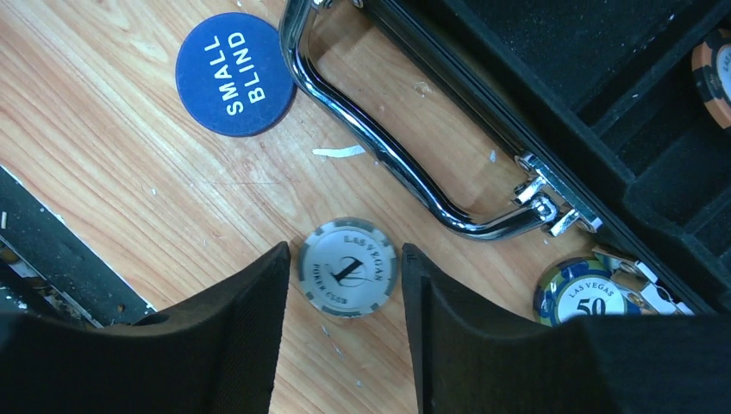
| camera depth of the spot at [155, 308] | 15.8cm |
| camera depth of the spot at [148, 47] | 14.8cm |
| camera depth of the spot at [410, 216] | 15.1cm |
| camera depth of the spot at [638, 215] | 11.2cm |
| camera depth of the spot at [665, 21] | 13.3cm |
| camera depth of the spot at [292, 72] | 13.9cm |
